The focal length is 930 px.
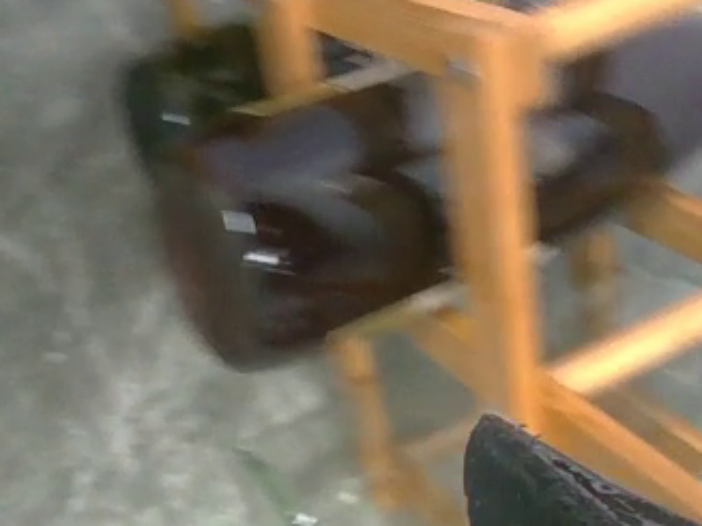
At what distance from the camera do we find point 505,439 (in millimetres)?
135

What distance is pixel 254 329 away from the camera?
251 millimetres

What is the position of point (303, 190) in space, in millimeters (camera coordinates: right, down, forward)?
(-13, -19, 249)

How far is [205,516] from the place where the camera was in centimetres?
39.0

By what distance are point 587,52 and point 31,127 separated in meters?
0.255

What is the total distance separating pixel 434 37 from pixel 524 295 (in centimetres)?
7.0

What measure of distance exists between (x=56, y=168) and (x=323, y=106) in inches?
8.22

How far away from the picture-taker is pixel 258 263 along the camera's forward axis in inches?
9.62

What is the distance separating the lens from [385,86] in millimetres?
272

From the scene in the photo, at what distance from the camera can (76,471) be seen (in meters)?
0.382

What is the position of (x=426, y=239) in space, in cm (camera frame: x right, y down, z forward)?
(2.0, -0.6, 26.5)

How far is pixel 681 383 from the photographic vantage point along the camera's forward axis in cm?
47.4

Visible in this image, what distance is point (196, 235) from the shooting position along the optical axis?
25.0 centimetres

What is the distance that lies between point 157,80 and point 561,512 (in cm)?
26.6

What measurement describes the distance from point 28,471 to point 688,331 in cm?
26.1

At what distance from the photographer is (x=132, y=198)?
1.421 feet

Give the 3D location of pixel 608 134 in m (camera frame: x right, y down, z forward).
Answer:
(0.082, -0.041, 0.315)
